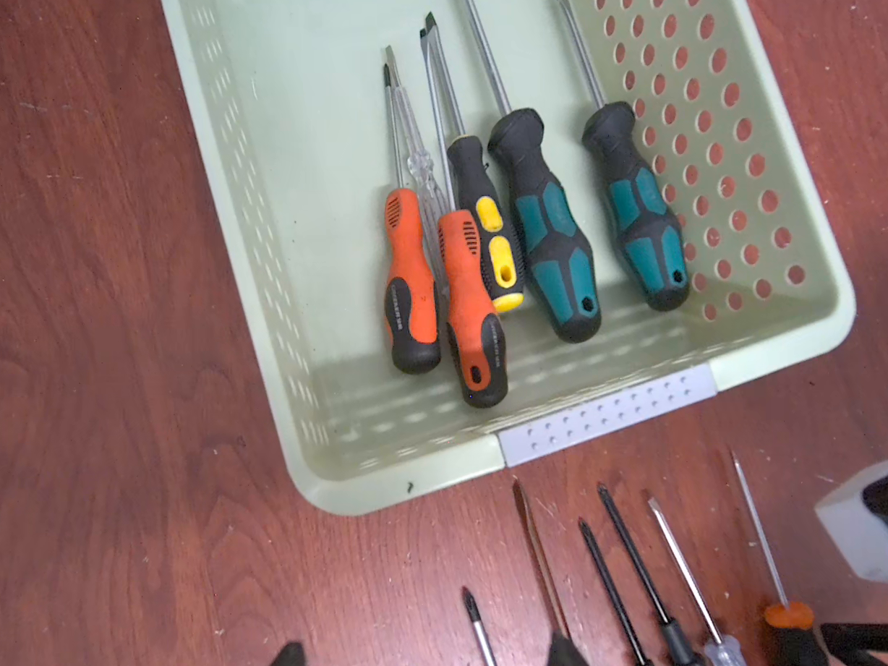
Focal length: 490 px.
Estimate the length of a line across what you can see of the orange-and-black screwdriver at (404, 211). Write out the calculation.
Real span ~ 13.9 cm
Opposite edges: (397, 107), (415, 374)
Span in the image = sqrt((415 - 397)**2 + (374 - 107)**2) = 268 px
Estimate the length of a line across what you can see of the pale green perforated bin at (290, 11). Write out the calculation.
Real span ~ 21.4 cm
Opposite edges: (222, 232), (773, 80)
Span in the image = sqrt((773 - 222)**2 + (232 - 80)**2) = 572 px
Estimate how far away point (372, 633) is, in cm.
22.3
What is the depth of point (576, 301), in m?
0.223
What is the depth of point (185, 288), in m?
0.237
